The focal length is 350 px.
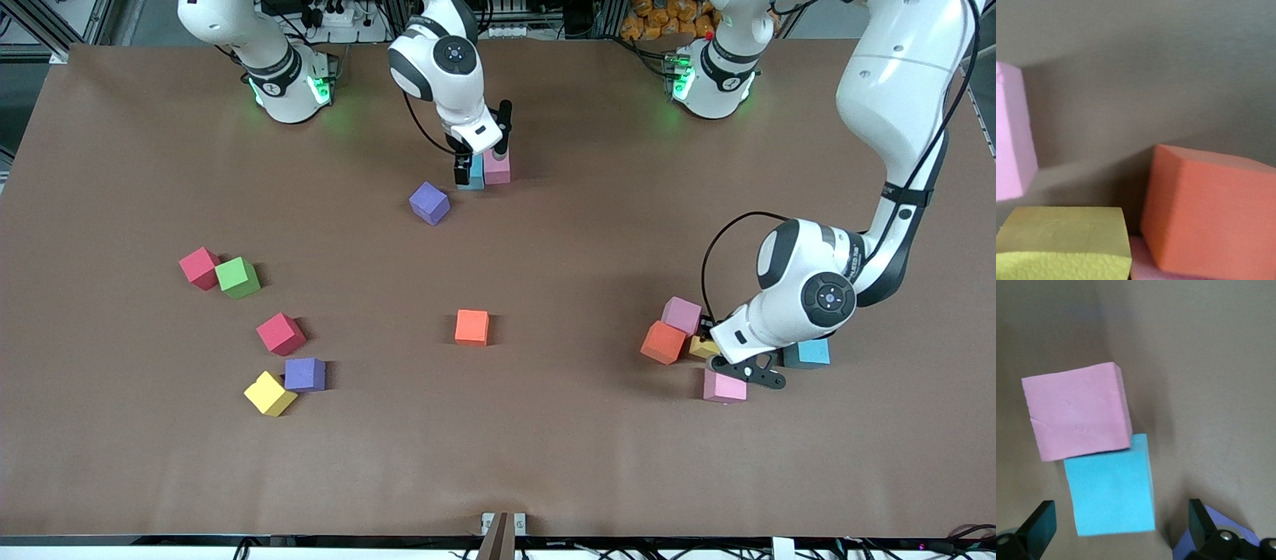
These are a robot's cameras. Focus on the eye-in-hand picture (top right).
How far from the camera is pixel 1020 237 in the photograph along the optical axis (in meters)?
0.141

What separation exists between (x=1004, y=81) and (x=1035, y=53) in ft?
0.192

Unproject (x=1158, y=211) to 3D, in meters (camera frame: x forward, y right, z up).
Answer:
(0.198, 0.012, -0.041)

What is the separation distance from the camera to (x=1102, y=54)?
215 millimetres

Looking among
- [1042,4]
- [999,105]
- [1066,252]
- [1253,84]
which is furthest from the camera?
[1253,84]

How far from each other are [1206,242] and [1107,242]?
0.194 feet

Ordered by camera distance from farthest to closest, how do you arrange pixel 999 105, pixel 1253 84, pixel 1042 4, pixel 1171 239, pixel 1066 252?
pixel 1253 84
pixel 1042 4
pixel 1171 239
pixel 999 105
pixel 1066 252

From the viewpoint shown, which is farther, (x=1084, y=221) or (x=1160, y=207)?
(x=1160, y=207)

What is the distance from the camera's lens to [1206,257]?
0.589 feet

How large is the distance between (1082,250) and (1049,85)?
0.115m

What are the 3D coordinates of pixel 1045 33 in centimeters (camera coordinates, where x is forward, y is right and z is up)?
(20.8, -5.5, 6.4)

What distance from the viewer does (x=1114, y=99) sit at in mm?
220

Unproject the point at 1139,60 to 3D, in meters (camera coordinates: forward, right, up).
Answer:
(0.219, 0.001, 0.049)

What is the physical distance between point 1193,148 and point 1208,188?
61 millimetres

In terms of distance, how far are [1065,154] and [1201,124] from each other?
0.089 meters

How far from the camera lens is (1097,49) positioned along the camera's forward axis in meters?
0.214

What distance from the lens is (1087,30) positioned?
0.212 meters

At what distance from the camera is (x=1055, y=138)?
216 millimetres

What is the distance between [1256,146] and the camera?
0.240 m

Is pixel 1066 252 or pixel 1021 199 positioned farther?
pixel 1021 199

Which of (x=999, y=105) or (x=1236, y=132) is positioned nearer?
(x=999, y=105)

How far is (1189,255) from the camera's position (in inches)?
7.00

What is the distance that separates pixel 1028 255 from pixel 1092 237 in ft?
0.099
